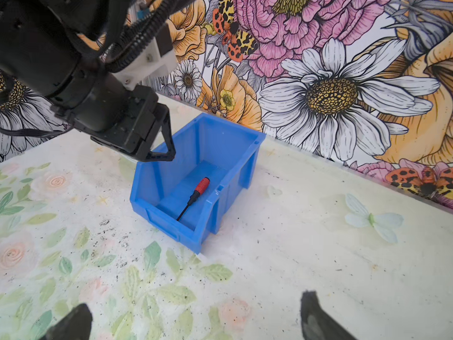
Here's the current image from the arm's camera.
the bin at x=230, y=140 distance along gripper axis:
39.6 centimeters
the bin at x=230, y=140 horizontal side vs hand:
right
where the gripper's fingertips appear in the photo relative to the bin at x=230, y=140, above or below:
below
